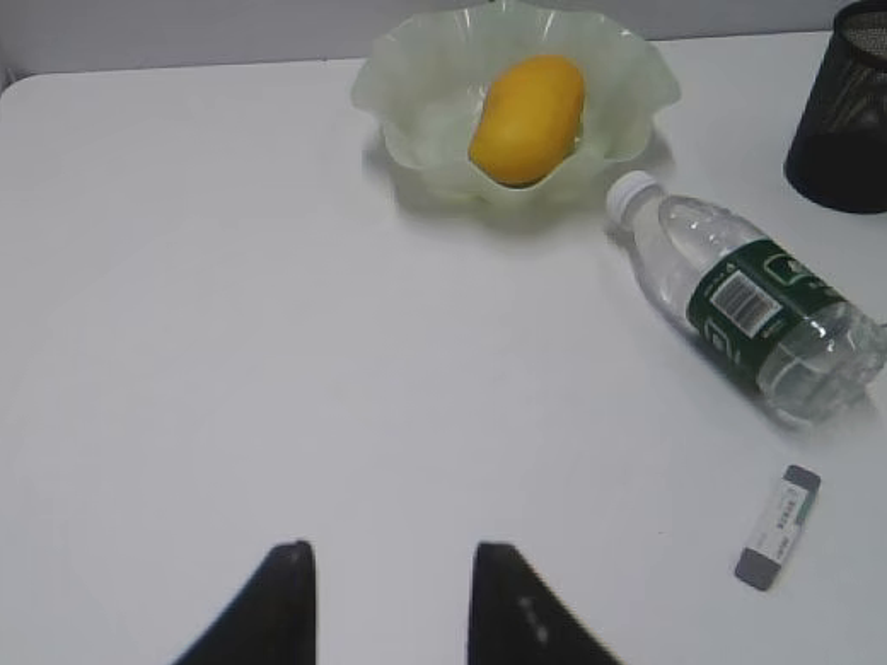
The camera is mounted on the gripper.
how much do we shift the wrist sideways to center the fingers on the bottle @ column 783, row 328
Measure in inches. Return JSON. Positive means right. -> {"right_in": 7.6}
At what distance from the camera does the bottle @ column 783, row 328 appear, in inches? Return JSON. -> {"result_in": 15.9}
